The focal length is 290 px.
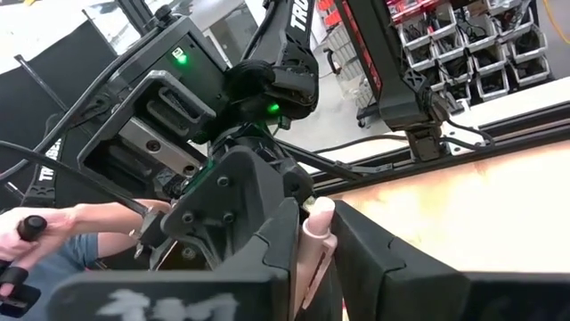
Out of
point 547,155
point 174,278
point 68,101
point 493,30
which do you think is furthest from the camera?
point 68,101

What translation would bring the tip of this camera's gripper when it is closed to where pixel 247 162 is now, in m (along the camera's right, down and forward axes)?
(-0.028, -0.018, 0.019)

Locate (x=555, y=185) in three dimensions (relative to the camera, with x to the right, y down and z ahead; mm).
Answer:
(339, 30, 360)

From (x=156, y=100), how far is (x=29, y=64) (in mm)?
2245

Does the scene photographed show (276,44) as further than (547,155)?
No

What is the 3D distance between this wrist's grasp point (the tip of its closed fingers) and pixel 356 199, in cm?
44.7

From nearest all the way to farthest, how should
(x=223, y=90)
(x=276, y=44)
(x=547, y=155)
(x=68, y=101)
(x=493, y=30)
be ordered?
(x=223, y=90)
(x=276, y=44)
(x=547, y=155)
(x=493, y=30)
(x=68, y=101)

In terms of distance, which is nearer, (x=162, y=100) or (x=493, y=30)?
(x=162, y=100)

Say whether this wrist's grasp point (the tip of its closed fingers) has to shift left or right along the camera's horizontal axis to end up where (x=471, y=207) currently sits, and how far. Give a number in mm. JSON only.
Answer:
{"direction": "right", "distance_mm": 246}

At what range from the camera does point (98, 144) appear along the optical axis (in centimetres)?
13.3

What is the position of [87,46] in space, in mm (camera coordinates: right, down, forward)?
(-1169, -677, 1679)

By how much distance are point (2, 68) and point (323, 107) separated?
2825 mm

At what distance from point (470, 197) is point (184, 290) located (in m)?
0.468

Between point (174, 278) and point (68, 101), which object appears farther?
point (68, 101)

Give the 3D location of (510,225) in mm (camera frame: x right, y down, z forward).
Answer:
(273, 77, 348)

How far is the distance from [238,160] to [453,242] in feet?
1.155

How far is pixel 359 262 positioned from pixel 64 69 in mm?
2229

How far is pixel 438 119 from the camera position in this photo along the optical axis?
1.486ft

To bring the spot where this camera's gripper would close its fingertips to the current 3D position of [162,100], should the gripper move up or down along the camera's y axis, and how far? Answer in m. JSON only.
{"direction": "up", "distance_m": 0.048}

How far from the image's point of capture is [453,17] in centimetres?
164.3

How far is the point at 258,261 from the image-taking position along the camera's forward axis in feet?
0.202

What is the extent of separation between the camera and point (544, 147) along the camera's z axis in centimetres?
41.4

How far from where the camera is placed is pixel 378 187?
53.0cm

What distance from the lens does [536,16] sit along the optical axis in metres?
1.550

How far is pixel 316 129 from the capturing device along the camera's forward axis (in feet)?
10.080

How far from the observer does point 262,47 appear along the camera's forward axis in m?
0.255
